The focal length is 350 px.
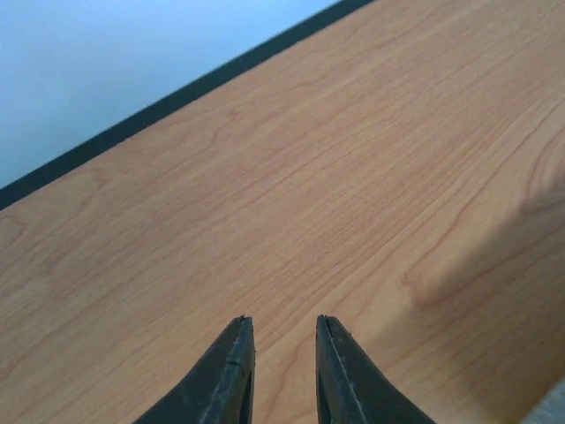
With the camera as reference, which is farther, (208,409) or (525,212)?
(525,212)

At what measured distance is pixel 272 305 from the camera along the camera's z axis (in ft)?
0.65

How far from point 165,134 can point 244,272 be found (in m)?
0.12

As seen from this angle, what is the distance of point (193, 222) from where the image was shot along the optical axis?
222 millimetres

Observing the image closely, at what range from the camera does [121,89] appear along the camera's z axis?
0.26 metres

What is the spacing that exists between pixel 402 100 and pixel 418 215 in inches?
3.48

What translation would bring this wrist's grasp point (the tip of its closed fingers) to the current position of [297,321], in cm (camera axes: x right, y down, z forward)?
(0.9, 2.6, 10.0)

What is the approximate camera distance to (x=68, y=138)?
0.26 metres

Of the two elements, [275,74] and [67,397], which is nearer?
[67,397]

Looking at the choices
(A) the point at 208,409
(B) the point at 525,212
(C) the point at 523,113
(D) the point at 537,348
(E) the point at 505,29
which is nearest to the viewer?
(A) the point at 208,409

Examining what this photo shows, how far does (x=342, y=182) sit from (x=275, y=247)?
0.06 meters

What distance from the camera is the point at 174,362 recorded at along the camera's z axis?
192 mm

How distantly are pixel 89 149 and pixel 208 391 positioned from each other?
0.863ft

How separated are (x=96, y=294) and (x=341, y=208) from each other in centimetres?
16.0

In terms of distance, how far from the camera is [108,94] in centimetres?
25.6

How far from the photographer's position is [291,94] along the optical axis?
25.3cm

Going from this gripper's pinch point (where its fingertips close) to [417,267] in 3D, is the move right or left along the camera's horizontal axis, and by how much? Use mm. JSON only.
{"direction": "right", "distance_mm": 79}

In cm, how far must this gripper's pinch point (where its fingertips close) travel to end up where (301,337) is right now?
10.3

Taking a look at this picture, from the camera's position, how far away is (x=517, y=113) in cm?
23.4

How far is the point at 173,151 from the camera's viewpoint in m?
0.24

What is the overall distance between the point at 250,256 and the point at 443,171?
0.444 ft

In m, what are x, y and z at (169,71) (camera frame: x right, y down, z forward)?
(-0.086, -0.111, 0.271)

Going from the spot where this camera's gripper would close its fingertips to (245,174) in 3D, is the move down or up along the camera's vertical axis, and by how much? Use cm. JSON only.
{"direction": "up", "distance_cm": 6.1}

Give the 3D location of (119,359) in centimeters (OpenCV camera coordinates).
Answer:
(-9.1, 8.3, 19.5)

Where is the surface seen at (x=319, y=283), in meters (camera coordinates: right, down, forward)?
(0.023, 0.041, 0.202)

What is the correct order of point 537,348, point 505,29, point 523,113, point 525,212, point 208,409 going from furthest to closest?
point 505,29 > point 523,113 > point 525,212 > point 537,348 > point 208,409

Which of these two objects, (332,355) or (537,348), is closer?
(332,355)
